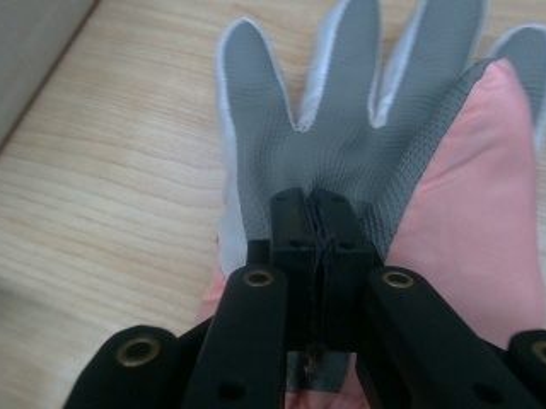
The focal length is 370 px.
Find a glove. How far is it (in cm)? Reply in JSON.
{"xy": [406, 137], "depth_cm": 15.1}
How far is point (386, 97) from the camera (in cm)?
16.1
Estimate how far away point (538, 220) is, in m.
0.13
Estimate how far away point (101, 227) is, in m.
0.17
